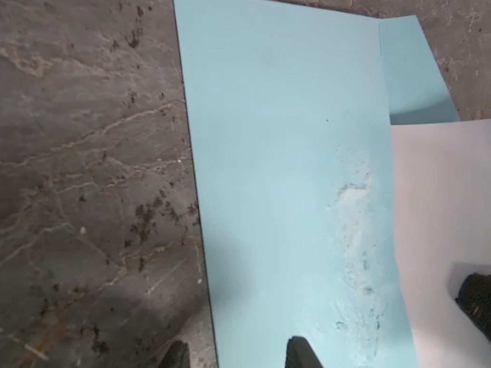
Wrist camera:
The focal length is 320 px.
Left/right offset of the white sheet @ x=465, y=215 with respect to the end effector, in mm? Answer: Right by 104 mm.
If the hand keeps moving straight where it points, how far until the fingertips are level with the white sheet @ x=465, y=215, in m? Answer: 0.060 m.
